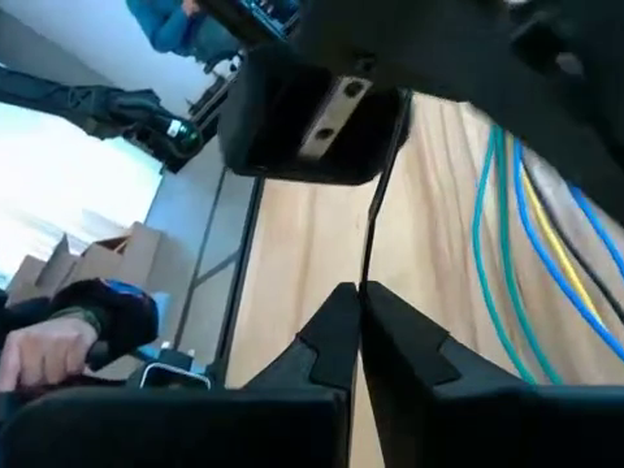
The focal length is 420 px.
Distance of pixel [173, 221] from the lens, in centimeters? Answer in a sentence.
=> Pixel [173, 221] has a depth from the camera of 367.7 cm.
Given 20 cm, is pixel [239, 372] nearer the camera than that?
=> No.
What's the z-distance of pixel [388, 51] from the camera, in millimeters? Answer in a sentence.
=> The estimated depth of pixel [388, 51] from the camera is 82 mm.
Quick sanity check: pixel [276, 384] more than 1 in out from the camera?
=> Yes.
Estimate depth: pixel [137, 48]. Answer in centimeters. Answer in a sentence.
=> In camera coordinates, pixel [137, 48] has a depth of 348.9 cm.
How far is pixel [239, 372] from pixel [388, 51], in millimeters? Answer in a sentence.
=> The distance from pixel [239, 372] to pixel [388, 51] is 237 mm.
